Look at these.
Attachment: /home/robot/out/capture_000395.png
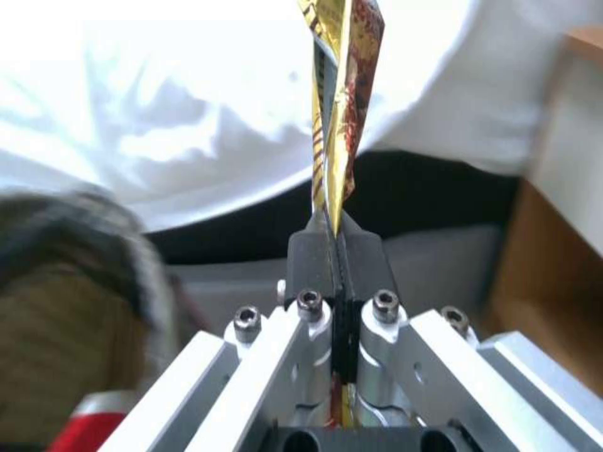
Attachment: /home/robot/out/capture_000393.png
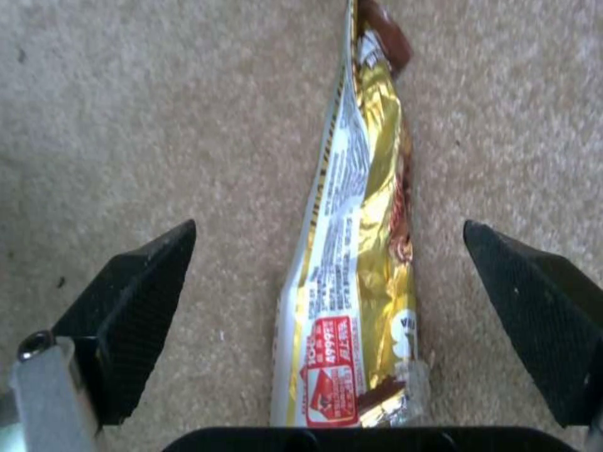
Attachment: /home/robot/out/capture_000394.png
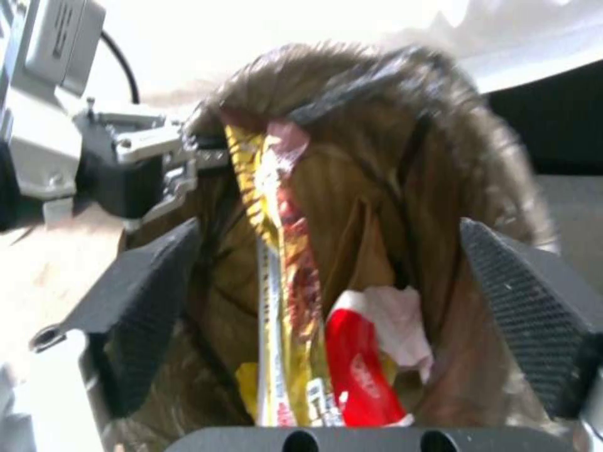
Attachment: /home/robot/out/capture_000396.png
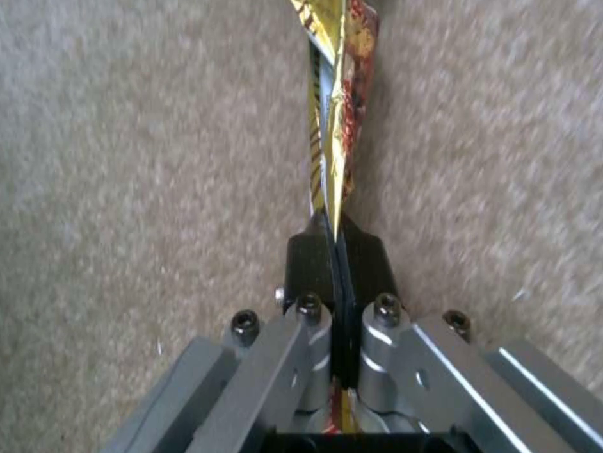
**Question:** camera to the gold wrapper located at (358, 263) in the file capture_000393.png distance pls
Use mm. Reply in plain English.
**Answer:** Along the camera's viewing axis, the gold wrapper located at (358, 263) in the file capture_000393.png is 133 millimetres out.

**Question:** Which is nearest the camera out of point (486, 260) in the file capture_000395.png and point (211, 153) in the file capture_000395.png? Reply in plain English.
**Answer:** Measured from the camera, the closer of point (486, 260) in the file capture_000395.png and point (211, 153) in the file capture_000395.png is point (211, 153) in the file capture_000395.png.

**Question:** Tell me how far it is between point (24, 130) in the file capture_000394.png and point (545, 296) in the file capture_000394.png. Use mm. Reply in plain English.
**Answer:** From point (24, 130) in the file capture_000394.png to point (545, 296) in the file capture_000394.png it is 215 millimetres.

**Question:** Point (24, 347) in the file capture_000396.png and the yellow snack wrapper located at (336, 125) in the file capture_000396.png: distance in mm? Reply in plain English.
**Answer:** Point (24, 347) in the file capture_000396.png and the yellow snack wrapper located at (336, 125) in the file capture_000396.png sit about 157 millimetres from each other.

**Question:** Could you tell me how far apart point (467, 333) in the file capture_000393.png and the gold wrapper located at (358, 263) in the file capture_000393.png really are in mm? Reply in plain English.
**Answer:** The actual distance between point (467, 333) in the file capture_000393.png and the gold wrapper located at (358, 263) in the file capture_000393.png is close to 65 millimetres.

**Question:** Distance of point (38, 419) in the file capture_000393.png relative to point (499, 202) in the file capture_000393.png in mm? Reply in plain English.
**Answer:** Between point (499, 202) in the file capture_000393.png and point (38, 419) in the file capture_000393.png, the distance is 190 millimetres.

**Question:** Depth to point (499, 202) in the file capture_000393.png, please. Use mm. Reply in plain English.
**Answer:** Seen from the camera, point (499, 202) in the file capture_000393.png lies at a depth of 161 millimetres.

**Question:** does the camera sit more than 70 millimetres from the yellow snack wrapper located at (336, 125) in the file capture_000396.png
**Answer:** Yes.

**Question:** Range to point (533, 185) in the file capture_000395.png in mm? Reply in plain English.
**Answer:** From the lens, point (533, 185) in the file capture_000395.png is about 487 millimetres away.

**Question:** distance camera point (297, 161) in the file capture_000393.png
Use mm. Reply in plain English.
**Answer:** From where the picture was taken, point (297, 161) in the file capture_000393.png is about 180 millimetres away.

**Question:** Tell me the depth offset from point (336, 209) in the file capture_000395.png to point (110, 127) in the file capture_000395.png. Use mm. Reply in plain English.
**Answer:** With point (336, 209) in the file capture_000395.png set to zero depth, point (110, 127) in the file capture_000395.png sits at 277 millimetres.

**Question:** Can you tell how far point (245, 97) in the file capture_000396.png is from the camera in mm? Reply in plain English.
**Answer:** Relative to the camera, point (245, 97) in the file capture_000396.png sits at a depth of 159 millimetres.

